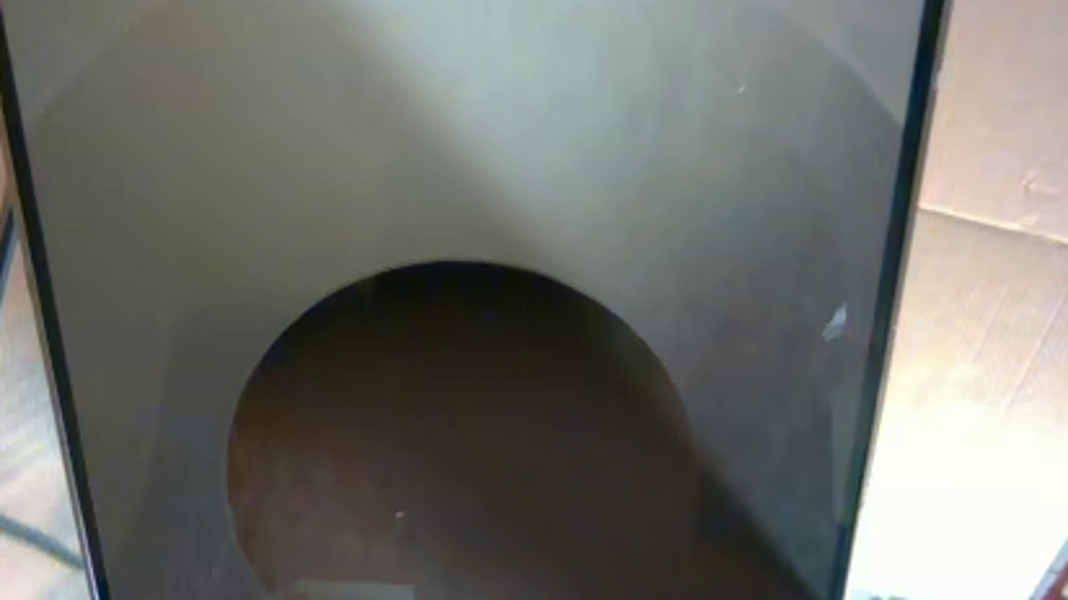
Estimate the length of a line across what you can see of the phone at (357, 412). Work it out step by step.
Real span ≈ 7.5 cm
Edges: (60, 412), (875, 412)
Span in the image = 875 - 60 = 815 px
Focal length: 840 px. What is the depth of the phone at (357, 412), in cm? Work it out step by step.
Depth = focal length * real span / span in the image = 840 * 7.5 / 815 = 7.7 cm
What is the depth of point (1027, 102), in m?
0.734
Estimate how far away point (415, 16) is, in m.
0.066
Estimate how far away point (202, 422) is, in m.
0.079
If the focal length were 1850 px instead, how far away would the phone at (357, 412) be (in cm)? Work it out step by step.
Depth = focal length * real span / span in the image = 1850 * 7.5 / 815 = 17.0 cm
